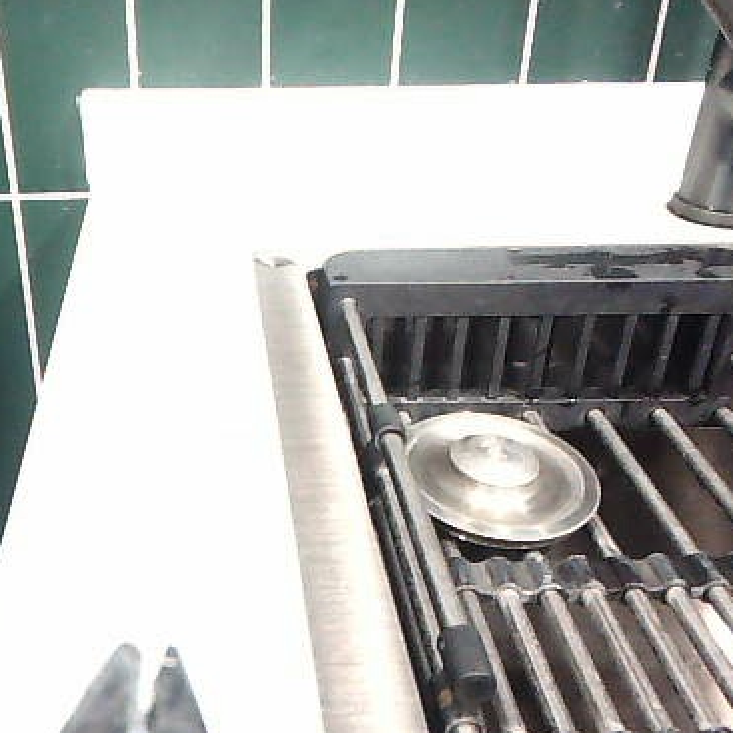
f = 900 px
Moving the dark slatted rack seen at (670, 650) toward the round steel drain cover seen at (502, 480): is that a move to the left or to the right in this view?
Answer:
left
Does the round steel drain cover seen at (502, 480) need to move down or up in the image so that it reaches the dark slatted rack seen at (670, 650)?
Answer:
down
